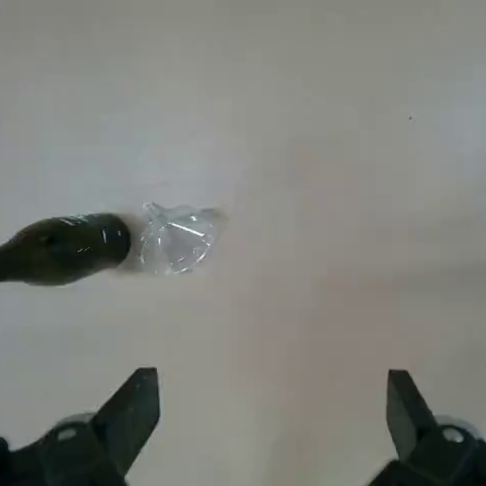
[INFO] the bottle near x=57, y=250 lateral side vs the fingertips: left
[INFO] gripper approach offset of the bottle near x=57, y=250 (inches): 11.8
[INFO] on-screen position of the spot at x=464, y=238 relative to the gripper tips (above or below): above
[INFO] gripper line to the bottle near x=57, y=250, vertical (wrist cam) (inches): up by 0.4
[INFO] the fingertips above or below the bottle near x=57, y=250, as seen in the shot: below
